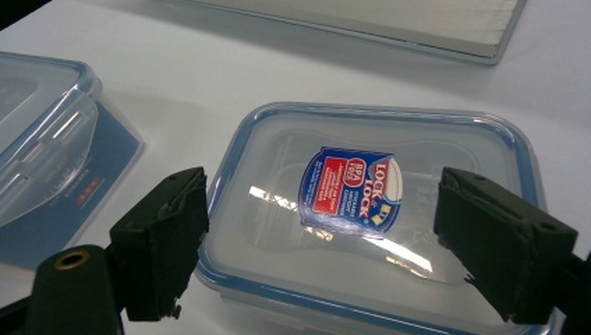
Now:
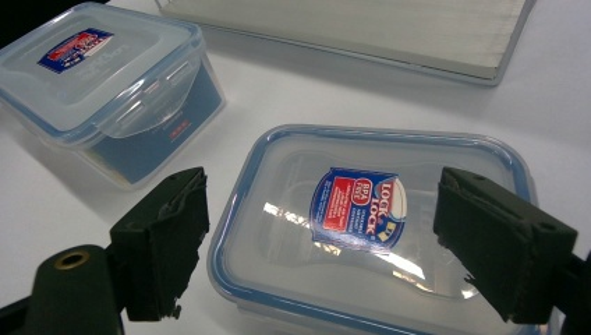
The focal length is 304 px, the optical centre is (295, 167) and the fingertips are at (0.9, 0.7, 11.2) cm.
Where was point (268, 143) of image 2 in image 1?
[255, 122]
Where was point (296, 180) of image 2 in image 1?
[284, 162]
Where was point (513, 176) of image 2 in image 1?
[516, 155]
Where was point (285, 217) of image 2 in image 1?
[272, 200]
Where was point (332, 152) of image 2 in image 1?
[323, 131]
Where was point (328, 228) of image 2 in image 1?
[318, 211]
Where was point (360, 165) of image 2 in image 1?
[352, 144]
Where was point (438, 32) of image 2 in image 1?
[435, 8]
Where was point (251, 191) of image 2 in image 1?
[236, 174]
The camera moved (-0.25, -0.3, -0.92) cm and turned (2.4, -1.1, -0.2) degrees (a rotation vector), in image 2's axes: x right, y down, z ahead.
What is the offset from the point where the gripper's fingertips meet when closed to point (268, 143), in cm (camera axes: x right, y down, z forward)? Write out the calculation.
Same point in image 1: (255, 122)
Lens distortion: small
With the camera's turn undone = (255, 122) rotated by (-2.4, 1.1, 0.2) degrees = (261, 135)
Parallax in y = 135 - 143 = -8 px, too small to triangulate
Depth by eye ~ 16.0 cm
Right of the camera = (x - centre x) * depth / focal length = (268 - 295) * 16.0 / 304 = -1.4 cm
Down from the camera = (y - centre y) * depth / focal length = (143 - 167) * 16.0 / 304 = -1.3 cm
From the fingertips = (right, down, depth) - fingertips = (-1.4, -1.3, 16.0) - (0.9, 0.7, 11.2) = (-2.3, -2.0, 4.8) cm
Between the fingers? no
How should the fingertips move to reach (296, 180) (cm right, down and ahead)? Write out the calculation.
Same point in image 1: (284, 162)
Lens distortion: small
With the camera's turn undone = (284, 162) rotated by (-2.4, 1.1, 0.2) degrees = (290, 175)
Parallax in x = 290 - 296 = -6 px, too small to triangulate
Depth by eye ~ 14.1 cm
Right of the camera = (x - centre x) * depth / focal length = (296 - 295) * 14.1 / 304 = 0.0 cm
Down from the camera = (y - centre y) * depth / focal length = (180 - 167) * 14.1 / 304 = 0.6 cm
From the fingertips = (right, down, depth) - fingertips = (0.0, 0.6, 14.1) - (0.9, 0.7, 11.2) = (-0.9, -0.1, 2.9) cm
Between the fingers? no
